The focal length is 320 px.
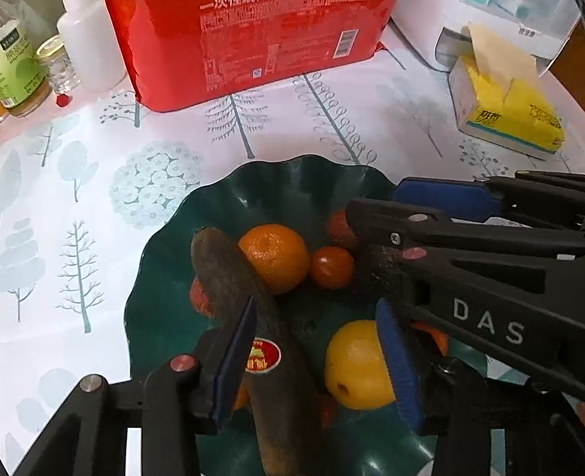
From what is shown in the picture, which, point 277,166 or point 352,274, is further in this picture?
point 277,166

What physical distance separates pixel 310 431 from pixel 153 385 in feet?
0.329

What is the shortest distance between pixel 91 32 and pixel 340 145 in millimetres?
288

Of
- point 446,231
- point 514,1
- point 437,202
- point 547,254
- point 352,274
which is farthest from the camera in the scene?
point 514,1

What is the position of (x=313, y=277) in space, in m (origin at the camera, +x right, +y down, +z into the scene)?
(0.013, 0.026, 0.204)

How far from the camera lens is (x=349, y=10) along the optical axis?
24.1 cm

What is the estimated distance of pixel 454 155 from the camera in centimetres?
28.2

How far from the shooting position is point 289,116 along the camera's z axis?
11.34 inches

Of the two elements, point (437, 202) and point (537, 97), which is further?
point (537, 97)

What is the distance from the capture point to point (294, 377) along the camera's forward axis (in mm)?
148

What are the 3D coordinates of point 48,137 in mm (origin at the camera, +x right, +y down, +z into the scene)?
(-275, -106, 267)

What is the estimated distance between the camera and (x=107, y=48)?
261 mm

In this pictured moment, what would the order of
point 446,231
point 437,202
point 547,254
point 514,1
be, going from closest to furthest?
point 547,254 → point 446,231 → point 437,202 → point 514,1

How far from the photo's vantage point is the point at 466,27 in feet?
0.832

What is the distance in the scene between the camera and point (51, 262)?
0.701 ft

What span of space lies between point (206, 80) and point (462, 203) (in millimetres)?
241

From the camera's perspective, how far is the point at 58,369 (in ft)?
0.591

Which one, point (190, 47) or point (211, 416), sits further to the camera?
point (190, 47)

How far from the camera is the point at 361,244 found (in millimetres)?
202

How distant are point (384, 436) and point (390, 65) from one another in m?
0.383

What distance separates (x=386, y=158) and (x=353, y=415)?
8.42 inches

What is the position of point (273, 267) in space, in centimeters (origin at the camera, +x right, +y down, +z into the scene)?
(-1.1, 1.7, 18.6)

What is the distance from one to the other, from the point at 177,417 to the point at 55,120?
0.374 m
